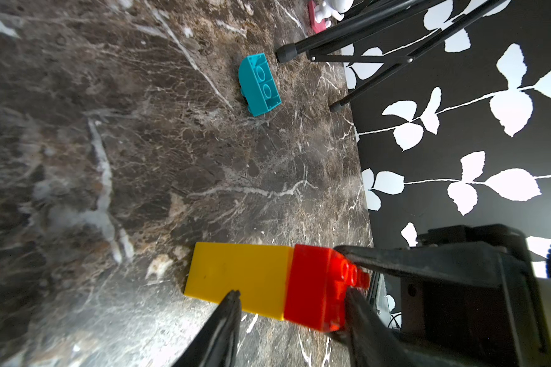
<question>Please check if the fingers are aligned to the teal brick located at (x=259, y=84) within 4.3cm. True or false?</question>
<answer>False.</answer>
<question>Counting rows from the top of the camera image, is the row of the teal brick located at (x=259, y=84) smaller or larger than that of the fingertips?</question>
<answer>The row number is smaller for the teal brick located at (x=259, y=84).</answer>
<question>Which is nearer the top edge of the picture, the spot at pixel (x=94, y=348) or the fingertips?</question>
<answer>The fingertips are nearer the top of the picture than the spot at pixel (x=94, y=348).</answer>
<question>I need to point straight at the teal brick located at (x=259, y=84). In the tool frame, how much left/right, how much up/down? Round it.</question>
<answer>Go 1in left and 3in up.</answer>
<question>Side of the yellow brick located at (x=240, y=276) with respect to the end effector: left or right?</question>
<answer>I'd say left.</answer>
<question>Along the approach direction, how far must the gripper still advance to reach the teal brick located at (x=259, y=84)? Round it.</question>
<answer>Roughly 7in ahead of the tips.</answer>
